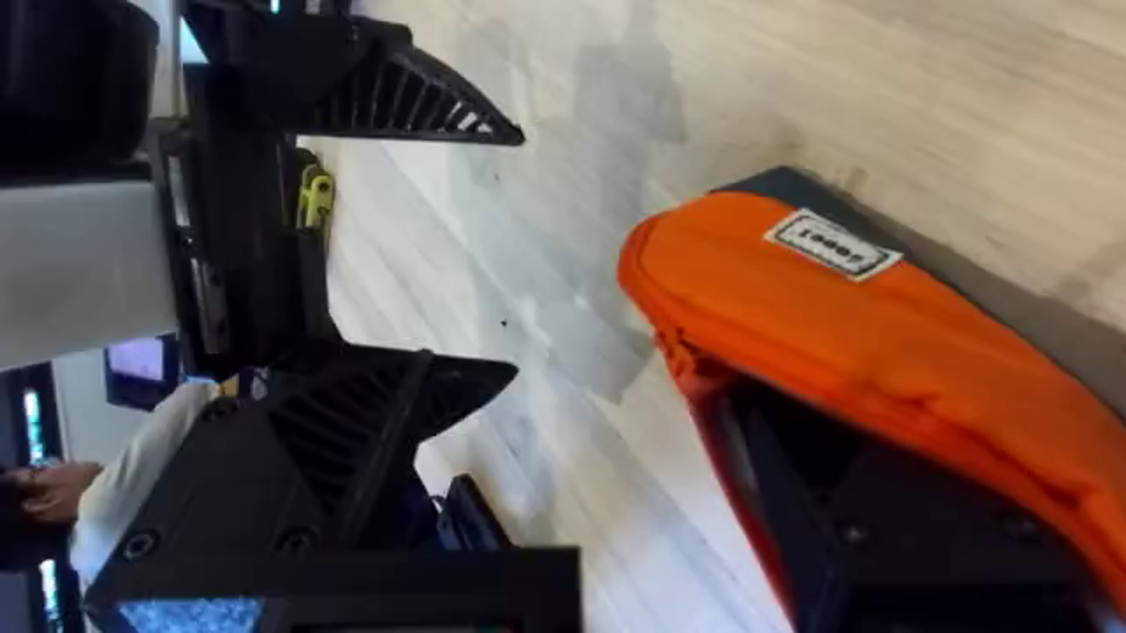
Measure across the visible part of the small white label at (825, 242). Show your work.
Physical size ≈ 3.6 cm
Edges: (781, 221), (884, 270)
Apparent size = √((884 − 781)² + (270 − 221)²) = 114 px
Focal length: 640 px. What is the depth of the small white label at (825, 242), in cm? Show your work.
Depth = focal length × physical size ÷ apparent size = 640 × 3.6 ÷ 114 = 20.2 cm
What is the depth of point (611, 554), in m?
0.369
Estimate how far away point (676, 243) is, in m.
0.222
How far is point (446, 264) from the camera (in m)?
0.483
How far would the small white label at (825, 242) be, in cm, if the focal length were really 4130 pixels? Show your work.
Depth = focal length × physical size ÷ apparent size = 4130 × 3.6 ÷ 114 = 130.4 cm
